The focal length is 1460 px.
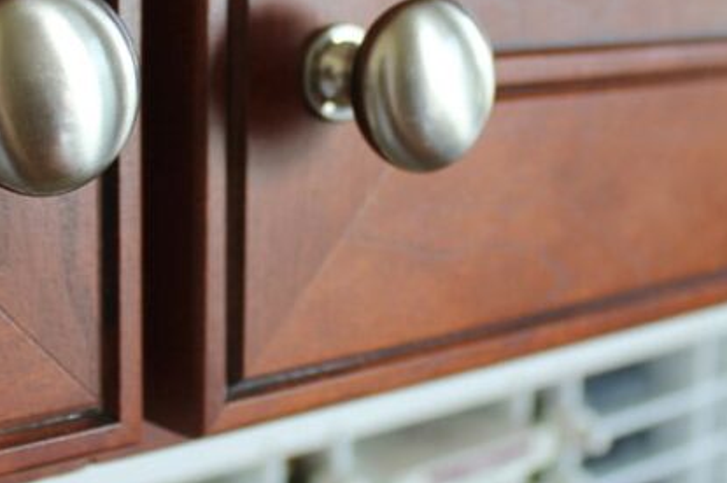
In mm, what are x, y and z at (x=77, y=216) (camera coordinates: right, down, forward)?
(-58, -5, 297)

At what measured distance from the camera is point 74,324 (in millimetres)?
301

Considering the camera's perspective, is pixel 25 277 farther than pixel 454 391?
No

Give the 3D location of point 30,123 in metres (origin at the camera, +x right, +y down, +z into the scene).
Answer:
(-0.06, -0.02, 0.24)

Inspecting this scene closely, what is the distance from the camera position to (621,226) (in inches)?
16.7

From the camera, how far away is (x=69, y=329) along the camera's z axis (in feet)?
0.98

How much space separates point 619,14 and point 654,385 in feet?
1.47

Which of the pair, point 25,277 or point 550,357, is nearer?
point 25,277

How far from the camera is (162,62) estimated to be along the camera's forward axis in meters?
0.32

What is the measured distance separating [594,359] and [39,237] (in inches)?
17.8

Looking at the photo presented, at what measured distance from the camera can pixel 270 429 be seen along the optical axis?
22.4 inches

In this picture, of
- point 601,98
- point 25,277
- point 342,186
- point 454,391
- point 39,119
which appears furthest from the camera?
point 454,391

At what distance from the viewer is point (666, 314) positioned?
45cm

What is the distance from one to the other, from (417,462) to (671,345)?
0.65 feet

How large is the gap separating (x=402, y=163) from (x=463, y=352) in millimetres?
88

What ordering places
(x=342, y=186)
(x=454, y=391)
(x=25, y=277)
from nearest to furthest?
(x=25, y=277) → (x=342, y=186) → (x=454, y=391)

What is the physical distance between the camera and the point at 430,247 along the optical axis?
0.37 m

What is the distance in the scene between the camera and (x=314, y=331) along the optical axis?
1.14 ft

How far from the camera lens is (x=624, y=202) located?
0.42 metres

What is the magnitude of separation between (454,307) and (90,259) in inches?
4.4

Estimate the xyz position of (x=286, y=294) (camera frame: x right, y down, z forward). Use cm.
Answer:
(-2, 1, 34)

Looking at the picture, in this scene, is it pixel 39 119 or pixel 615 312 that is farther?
pixel 615 312

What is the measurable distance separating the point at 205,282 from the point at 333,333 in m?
0.04
